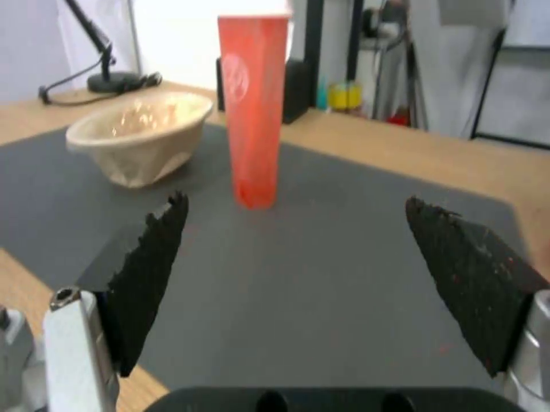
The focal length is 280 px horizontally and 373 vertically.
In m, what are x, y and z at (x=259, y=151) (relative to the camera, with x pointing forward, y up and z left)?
(0.329, 0.049, 0.021)

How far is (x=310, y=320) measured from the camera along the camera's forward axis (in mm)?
237

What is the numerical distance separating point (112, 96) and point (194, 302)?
2.384ft

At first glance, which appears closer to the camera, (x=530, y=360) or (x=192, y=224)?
(x=530, y=360)

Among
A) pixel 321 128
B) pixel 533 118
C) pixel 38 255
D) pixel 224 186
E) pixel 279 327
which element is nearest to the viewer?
pixel 279 327

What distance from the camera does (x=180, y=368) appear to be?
0.20 metres

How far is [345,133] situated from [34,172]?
0.56m

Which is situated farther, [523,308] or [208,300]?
[208,300]

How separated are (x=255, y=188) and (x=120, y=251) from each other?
267 millimetres

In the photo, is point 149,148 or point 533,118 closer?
point 149,148

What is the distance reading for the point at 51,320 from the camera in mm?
65

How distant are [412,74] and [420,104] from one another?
0.706ft

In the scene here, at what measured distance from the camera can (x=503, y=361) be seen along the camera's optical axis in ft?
0.26

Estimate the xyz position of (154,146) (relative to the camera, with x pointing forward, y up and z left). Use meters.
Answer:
(0.362, 0.059, 0.159)

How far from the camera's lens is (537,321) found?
0.07 metres

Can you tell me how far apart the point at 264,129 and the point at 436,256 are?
9.54 inches

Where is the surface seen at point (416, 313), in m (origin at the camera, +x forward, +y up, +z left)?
(0.244, -0.070, -0.122)

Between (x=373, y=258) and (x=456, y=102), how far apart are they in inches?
101.73

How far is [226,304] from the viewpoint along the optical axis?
249 mm

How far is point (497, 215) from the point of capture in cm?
36.2

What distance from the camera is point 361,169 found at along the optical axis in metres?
0.46

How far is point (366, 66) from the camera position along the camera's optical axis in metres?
1.60

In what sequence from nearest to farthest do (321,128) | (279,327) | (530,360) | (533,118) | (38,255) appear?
(530,360), (279,327), (38,255), (321,128), (533,118)
